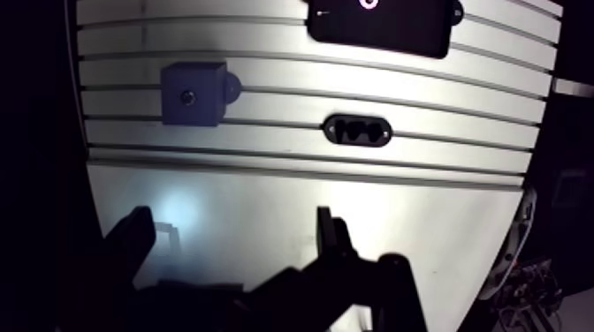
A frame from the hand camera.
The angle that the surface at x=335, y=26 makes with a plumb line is 86°.
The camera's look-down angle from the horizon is 68°.
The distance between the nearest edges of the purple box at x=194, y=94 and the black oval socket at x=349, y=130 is 127 millimetres.
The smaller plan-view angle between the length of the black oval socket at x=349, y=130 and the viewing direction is 83°.
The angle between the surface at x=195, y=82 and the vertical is 88°.
